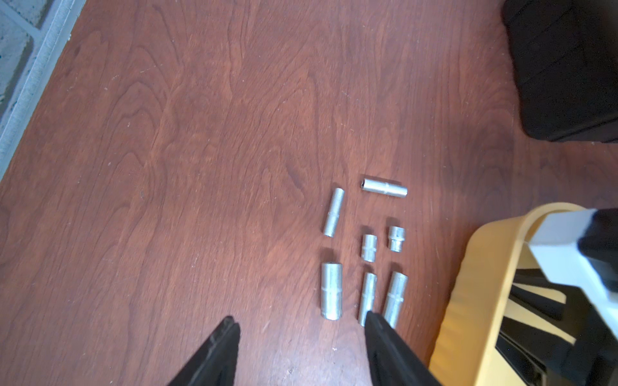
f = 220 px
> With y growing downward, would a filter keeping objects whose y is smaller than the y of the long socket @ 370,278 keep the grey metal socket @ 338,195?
yes
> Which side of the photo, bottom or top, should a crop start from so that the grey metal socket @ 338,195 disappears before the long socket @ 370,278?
top
